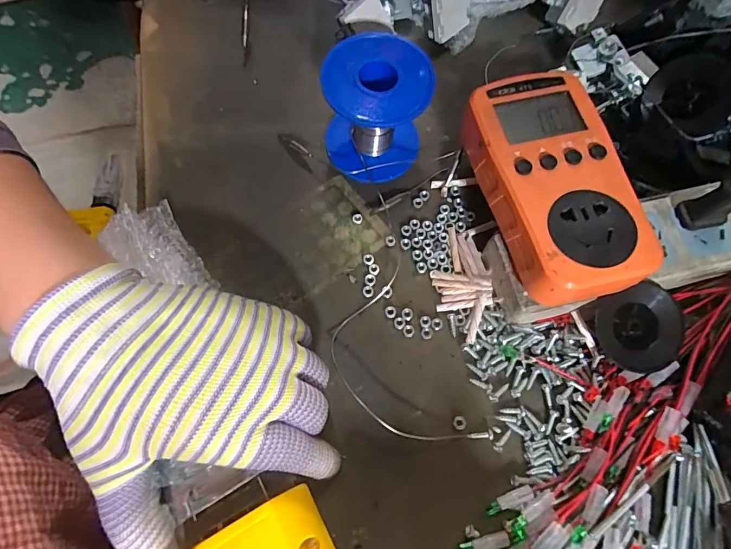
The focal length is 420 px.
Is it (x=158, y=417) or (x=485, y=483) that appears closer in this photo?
(x=158, y=417)

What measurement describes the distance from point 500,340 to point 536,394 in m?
0.036

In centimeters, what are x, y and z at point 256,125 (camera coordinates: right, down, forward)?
(-7.9, -10.8, 30.1)

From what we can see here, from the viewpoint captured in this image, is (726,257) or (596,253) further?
(726,257)

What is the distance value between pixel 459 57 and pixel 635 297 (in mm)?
222

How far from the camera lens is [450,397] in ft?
0.790

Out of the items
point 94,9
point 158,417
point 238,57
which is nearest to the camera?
point 158,417

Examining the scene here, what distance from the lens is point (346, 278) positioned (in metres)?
0.265

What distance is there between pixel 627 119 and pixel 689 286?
12.1cm

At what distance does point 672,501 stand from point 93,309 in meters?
0.307

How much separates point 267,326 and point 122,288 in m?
0.072

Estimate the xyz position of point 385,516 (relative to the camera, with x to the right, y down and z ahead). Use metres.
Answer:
(0.011, 0.129, 0.221)

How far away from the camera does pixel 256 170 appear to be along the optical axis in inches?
11.55

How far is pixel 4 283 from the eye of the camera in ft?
0.605

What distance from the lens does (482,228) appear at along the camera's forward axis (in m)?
0.274

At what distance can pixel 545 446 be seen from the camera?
0.231 metres

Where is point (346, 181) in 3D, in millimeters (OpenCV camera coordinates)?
(-13, -65, 290)

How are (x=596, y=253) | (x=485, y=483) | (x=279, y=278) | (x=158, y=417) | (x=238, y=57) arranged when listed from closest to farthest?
(x=158, y=417)
(x=596, y=253)
(x=485, y=483)
(x=279, y=278)
(x=238, y=57)

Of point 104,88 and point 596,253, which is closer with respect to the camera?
point 596,253

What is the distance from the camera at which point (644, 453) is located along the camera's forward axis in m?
0.223

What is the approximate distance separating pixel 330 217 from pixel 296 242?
2.9 cm

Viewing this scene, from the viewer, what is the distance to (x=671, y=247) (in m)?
0.238

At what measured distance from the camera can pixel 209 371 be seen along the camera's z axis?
0.573 feet
